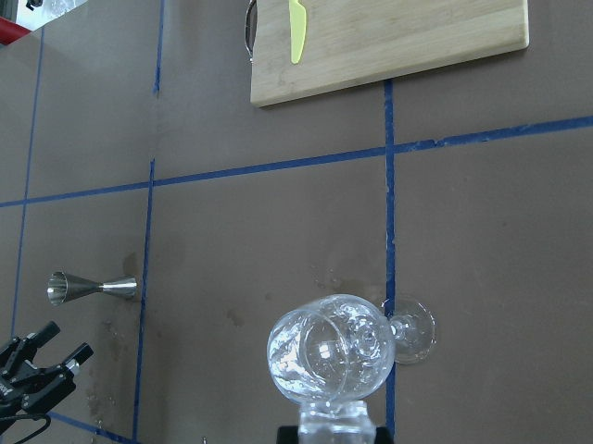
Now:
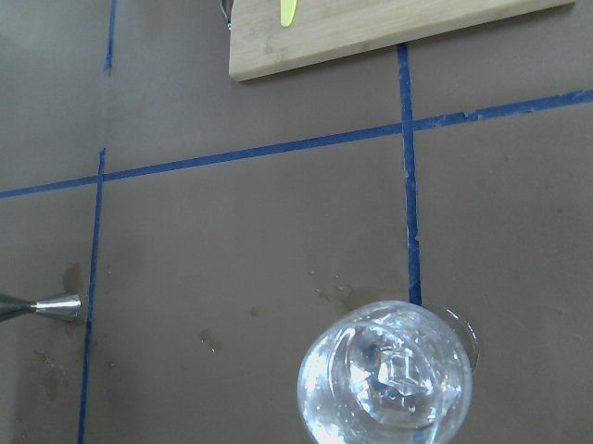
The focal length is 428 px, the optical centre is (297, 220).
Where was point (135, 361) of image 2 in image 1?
[178, 332]
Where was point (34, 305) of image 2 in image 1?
[101, 286]
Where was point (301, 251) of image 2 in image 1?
[305, 249]
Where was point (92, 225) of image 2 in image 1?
[145, 222]
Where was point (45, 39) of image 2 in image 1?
[106, 64]
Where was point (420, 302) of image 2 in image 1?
[393, 294]
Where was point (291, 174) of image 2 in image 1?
[298, 186]
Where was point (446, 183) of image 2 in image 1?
[417, 198]
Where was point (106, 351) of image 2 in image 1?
[156, 324]
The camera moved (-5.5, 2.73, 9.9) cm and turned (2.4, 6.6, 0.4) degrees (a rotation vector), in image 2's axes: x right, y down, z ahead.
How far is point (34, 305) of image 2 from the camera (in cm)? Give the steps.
In image 1: (101, 286)
Lens distortion: small
With the camera's turn undone = (101, 286) rotated by (-2.4, -6.6, -0.4) degrees = (36, 311)
Parallax in y = 311 - 305 = 6 px, too small to triangulate
Estimated depth ~ 52.3 cm
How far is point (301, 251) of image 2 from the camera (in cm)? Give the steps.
In image 1: (305, 249)
Lens distortion: small
With the camera's turn undone = (305, 249) rotated by (-2.4, -6.6, -0.4) degrees = (256, 267)
Parallax in x = 256 - 301 = -45 px
Pixels from centre = 256 - 297 = -41 px
Depth = (focal length * move right - pixels from centre * move ahead) / parallax = (428 * (-5.5) - (-41) * 9.9) / (-45) = (-2354 - (-405.9)) / (-45) = -1948.1 / (-45) = 43.3 cm
